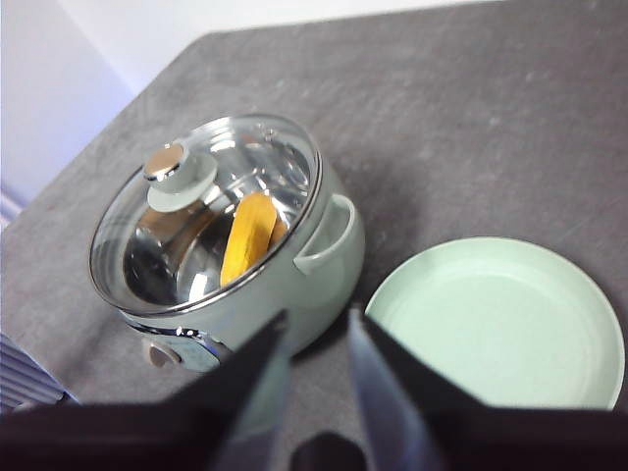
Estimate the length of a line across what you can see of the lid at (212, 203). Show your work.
Real size ≈ 23.6 cm
Edge pixels: (118, 307), (288, 121)
Apparent size = sqrt((288 - 118)^2 + (307 - 121)^2) = 252 px
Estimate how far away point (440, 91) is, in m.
0.60
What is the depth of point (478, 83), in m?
0.58
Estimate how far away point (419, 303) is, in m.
0.42
